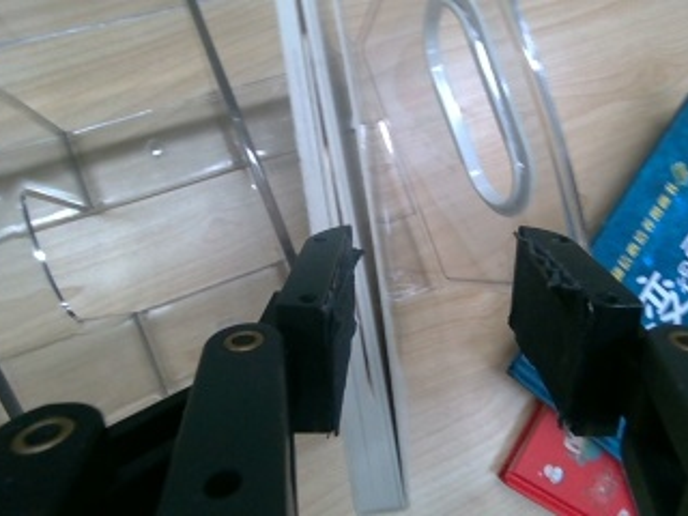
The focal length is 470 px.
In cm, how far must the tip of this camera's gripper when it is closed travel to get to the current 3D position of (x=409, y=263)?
16.3

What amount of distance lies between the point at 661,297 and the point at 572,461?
11.3 cm

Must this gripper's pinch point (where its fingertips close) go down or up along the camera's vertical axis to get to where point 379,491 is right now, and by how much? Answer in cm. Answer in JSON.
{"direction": "down", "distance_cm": 6.6}

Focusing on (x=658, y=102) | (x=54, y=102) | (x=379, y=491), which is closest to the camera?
(x=379, y=491)

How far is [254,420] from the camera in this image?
59 millimetres

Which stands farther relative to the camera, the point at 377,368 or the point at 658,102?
the point at 658,102

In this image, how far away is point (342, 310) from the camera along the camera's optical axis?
92 mm

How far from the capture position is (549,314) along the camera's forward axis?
0.088 metres

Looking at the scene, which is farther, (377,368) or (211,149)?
(211,149)

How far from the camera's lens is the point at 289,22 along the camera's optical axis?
138 mm

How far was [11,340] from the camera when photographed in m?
0.245

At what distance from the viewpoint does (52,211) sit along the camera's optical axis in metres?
0.249

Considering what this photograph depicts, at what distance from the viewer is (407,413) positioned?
0.887 feet

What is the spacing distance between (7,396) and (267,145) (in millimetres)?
180

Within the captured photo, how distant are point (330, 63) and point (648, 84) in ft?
0.898

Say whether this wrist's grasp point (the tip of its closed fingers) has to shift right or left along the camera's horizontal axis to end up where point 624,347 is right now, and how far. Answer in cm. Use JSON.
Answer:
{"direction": "right", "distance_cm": 2.6}

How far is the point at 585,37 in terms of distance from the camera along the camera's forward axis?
29.3 centimetres

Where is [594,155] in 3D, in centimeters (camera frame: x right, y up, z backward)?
(16.5, 6.7, -29.1)

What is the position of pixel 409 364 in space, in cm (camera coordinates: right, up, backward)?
(3.9, -6.2, -27.1)

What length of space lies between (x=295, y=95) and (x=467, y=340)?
191 millimetres

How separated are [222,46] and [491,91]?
0.176m

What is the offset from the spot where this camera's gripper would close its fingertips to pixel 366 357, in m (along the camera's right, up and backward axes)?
(-0.014, -0.027, -0.026)

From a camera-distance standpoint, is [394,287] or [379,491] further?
[394,287]

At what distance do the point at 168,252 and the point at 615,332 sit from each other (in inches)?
8.99

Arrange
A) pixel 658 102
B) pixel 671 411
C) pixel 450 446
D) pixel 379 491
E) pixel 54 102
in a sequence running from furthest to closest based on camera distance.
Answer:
pixel 658 102 → pixel 450 446 → pixel 54 102 → pixel 379 491 → pixel 671 411

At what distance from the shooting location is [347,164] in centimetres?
13.6

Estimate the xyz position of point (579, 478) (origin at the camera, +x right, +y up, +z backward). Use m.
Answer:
(0.145, -0.136, -0.273)
